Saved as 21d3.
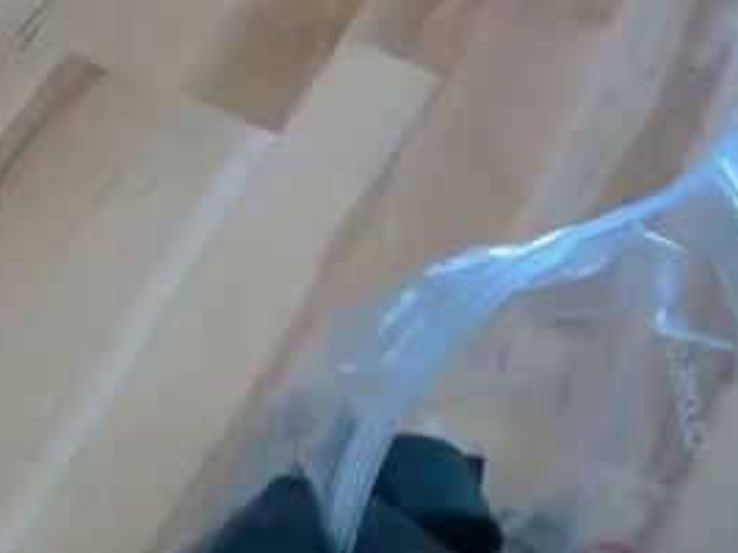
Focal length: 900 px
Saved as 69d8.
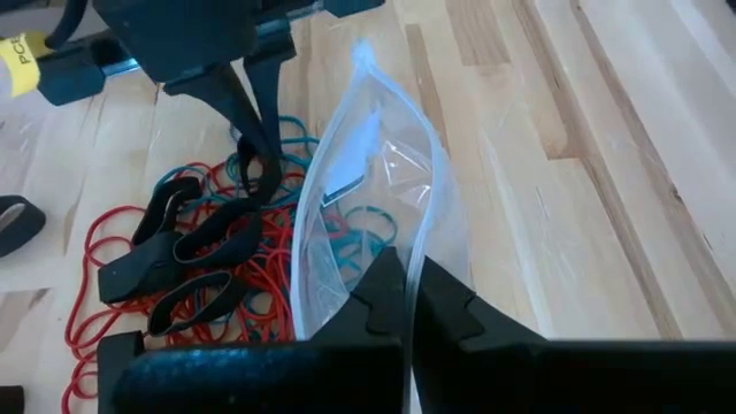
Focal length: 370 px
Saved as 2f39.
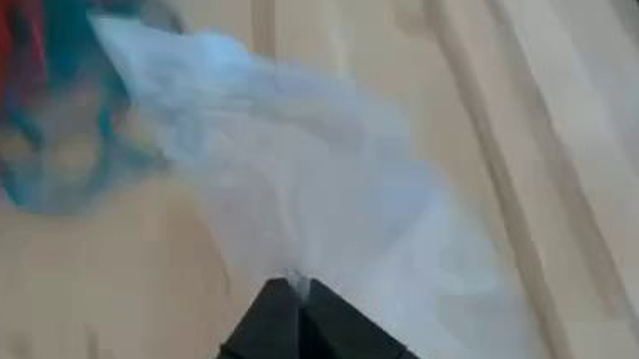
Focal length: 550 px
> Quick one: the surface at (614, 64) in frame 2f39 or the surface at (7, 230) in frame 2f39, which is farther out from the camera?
That would be the surface at (614, 64) in frame 2f39.
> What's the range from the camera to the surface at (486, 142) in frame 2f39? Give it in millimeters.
Roughly 296 mm from the viewpoint.
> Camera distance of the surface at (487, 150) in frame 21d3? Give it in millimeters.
Around 338 mm.
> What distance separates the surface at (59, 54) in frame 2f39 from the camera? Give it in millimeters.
Estimated at 216 mm.
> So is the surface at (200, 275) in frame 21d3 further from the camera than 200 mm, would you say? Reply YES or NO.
YES
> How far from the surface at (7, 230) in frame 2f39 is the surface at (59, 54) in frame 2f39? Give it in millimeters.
It comes to 81 mm.
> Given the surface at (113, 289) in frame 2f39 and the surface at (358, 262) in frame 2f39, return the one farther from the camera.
The more distant is the surface at (358, 262) in frame 2f39.
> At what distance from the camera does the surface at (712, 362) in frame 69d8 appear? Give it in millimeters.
The camera is 36 mm from the surface at (712, 362) in frame 69d8.
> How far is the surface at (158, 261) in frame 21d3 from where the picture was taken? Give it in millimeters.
It's roughly 295 mm from the lens.
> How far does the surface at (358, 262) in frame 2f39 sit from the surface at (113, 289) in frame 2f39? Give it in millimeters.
The distance is about 96 mm.
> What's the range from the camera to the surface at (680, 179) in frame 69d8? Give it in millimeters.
The camera is 276 mm from the surface at (680, 179) in frame 69d8.
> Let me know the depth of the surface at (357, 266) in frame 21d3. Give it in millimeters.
That's 306 mm.
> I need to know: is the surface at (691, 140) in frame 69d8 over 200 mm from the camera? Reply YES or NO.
YES
